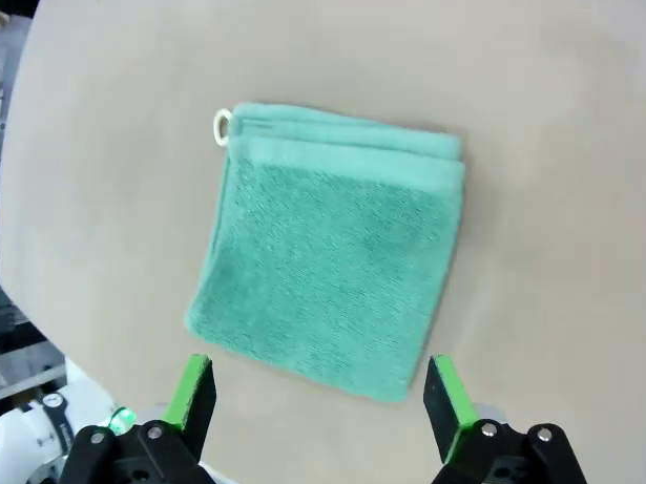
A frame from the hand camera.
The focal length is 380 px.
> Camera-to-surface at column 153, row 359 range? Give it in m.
0.358
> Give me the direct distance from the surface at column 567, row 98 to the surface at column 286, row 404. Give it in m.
0.311
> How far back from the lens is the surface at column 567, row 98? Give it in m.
0.194
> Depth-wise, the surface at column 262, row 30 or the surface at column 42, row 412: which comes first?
surface at column 262, row 30
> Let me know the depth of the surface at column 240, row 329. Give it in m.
0.284
